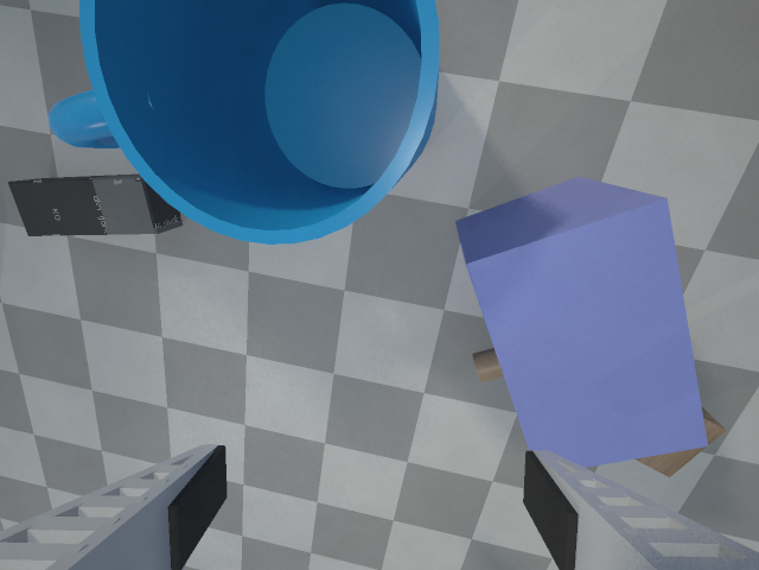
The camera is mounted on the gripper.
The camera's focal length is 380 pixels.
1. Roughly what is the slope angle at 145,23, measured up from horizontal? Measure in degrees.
90 deg
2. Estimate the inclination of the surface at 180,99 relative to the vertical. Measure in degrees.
0 deg
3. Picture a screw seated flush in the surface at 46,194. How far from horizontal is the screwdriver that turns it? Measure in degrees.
90 deg
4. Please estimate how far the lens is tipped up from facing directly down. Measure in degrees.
22 deg
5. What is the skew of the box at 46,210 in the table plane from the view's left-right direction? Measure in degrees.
3 deg
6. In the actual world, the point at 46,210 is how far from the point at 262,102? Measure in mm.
101 mm
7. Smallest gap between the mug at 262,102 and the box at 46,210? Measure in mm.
21 mm
